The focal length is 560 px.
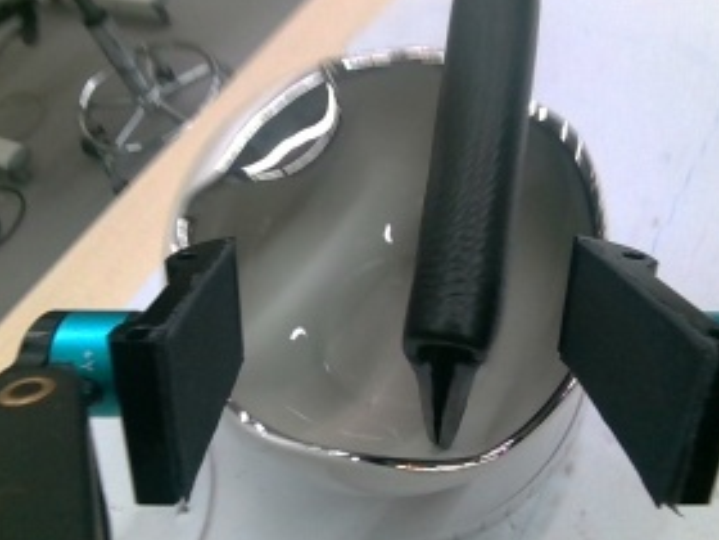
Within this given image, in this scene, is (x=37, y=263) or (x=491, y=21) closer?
(x=491, y=21)

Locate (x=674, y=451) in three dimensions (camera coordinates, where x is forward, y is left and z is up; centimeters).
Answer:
(7.6, -4.3, -2.5)

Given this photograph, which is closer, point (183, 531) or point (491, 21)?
point (491, 21)

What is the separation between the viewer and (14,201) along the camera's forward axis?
1225 millimetres

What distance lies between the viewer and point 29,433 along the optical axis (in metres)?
0.061

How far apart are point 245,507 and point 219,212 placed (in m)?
0.115

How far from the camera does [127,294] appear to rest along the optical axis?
0.290m

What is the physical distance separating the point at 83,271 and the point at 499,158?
0.266 m

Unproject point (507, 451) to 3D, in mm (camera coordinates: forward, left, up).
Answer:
(141, -37, -46)

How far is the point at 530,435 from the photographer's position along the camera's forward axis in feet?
0.466

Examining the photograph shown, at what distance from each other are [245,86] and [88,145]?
3.235ft

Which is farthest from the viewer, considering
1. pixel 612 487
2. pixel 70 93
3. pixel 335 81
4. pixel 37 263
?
pixel 70 93

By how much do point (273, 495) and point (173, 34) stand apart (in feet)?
4.809

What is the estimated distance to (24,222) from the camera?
46.84 inches

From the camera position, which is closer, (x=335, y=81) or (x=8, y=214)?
(x=335, y=81)

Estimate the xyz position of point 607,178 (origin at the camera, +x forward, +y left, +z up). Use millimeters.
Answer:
(264, -117, 43)

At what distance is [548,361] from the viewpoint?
0.530 ft

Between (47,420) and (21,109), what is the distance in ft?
5.297

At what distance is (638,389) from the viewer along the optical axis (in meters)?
0.085

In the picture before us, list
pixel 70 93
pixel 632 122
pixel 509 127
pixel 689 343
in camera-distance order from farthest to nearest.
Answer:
1. pixel 70 93
2. pixel 632 122
3. pixel 509 127
4. pixel 689 343

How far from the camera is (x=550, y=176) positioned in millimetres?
174

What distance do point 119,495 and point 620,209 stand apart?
0.250 meters

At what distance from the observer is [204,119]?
364 mm
